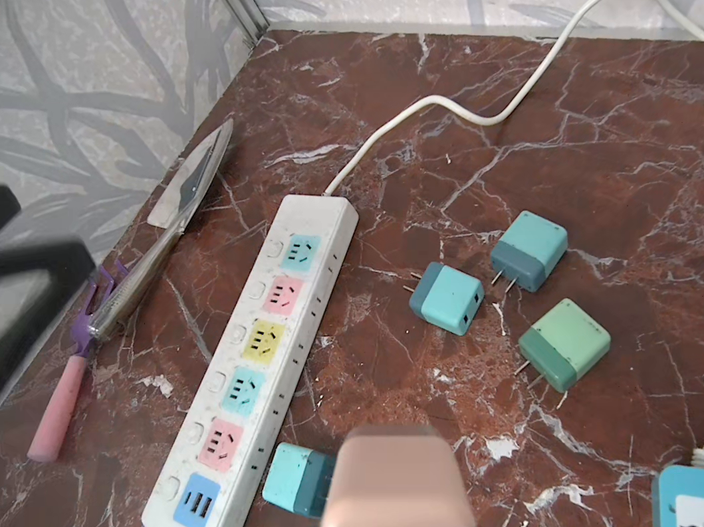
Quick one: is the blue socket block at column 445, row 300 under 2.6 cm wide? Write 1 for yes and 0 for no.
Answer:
0
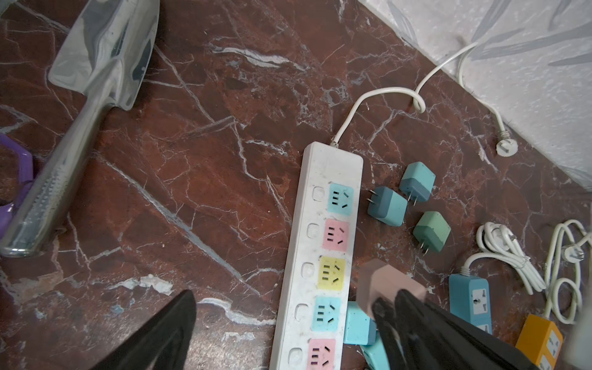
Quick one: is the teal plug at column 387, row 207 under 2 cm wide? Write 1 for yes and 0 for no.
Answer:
0
